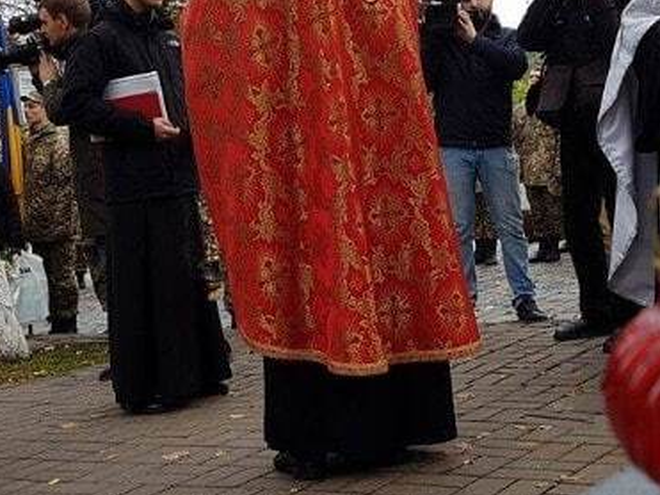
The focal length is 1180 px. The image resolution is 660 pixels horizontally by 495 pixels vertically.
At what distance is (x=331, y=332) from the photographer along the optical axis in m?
3.83

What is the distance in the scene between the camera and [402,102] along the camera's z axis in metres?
3.98

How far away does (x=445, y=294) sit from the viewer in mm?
4023

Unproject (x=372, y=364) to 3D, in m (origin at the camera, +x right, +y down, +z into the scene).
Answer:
(0.14, 0.37, 3.81)

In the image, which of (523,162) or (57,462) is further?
(523,162)

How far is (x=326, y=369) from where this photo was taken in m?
4.01

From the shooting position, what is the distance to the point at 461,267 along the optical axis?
4076mm

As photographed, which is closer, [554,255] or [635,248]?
[635,248]

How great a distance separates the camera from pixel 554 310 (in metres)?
8.45

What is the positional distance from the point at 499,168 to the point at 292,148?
4014 millimetres

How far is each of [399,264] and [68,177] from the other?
6653mm

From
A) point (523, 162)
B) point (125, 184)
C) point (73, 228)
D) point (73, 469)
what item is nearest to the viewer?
point (73, 469)

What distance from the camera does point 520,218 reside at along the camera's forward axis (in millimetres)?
7622

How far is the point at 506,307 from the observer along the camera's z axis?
8953 mm

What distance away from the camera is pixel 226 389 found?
6.17 m

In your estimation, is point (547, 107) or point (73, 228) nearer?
point (547, 107)

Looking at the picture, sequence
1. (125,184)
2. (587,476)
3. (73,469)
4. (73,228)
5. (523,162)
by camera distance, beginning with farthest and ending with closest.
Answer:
1. (523,162)
2. (73,228)
3. (125,184)
4. (73,469)
5. (587,476)

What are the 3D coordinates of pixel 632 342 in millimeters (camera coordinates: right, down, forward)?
(169, 53, 650)

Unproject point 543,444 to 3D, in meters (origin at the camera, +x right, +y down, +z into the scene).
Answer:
(0.79, 0.72, 4.33)

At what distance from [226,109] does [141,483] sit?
144cm

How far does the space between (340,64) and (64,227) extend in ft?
22.1

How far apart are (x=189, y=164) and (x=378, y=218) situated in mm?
2078

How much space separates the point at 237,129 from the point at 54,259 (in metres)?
6.76
